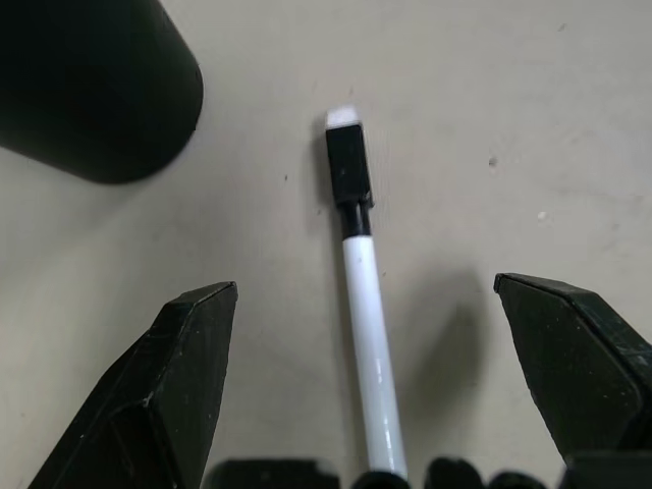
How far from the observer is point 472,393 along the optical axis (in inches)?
4.66

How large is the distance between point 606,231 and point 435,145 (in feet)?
0.201

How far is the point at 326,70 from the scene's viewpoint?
0.487 ft

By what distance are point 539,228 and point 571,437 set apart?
0.239ft

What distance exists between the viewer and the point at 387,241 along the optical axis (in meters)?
0.132

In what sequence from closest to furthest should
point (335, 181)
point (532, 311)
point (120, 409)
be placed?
point (120, 409) → point (532, 311) → point (335, 181)

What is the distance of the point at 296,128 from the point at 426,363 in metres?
0.091

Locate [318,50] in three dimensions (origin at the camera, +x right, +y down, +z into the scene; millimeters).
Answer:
(-3, -74, 151)

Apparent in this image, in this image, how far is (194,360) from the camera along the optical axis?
7.2 centimetres

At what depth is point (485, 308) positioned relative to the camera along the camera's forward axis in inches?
4.86

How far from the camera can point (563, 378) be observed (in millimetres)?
75

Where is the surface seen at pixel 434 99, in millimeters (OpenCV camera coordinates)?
(38, -52, 140)

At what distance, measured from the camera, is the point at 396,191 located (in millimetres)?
135

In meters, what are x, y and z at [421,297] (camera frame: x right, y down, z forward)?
(0.030, 0.016, 0.126)

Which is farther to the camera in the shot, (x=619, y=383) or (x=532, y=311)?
(x=532, y=311)

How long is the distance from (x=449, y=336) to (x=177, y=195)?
4.22 inches

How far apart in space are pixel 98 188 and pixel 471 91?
142 mm

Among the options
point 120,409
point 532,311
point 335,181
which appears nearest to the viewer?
point 120,409

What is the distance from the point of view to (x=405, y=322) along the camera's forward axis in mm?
125

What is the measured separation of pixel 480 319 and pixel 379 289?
0.108 feet

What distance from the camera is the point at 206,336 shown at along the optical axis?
79 millimetres

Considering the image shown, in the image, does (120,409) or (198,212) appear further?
(198,212)

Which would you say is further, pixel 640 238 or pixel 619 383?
pixel 640 238
